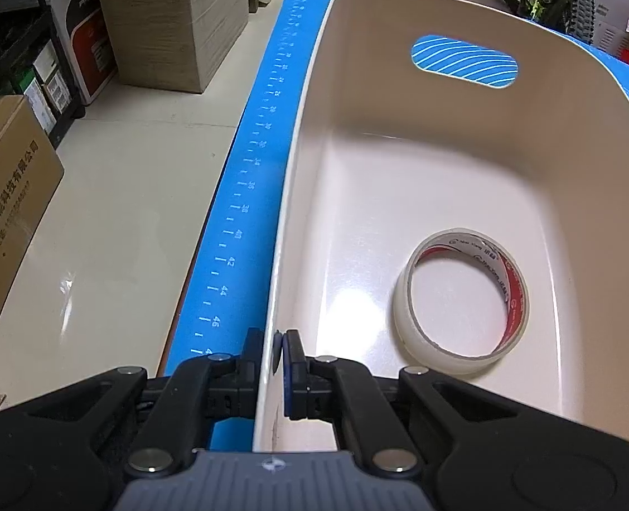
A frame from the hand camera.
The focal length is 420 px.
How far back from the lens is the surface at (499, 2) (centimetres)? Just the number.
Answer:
142.0
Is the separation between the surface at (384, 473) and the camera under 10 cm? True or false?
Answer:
true
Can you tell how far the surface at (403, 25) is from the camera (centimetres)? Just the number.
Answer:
23.6
